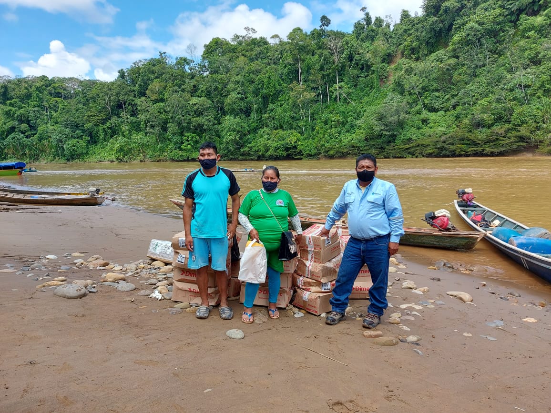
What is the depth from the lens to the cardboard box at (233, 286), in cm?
403.1
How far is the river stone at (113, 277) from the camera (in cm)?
465.6
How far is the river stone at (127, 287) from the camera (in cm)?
428.9
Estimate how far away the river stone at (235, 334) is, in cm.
318.9
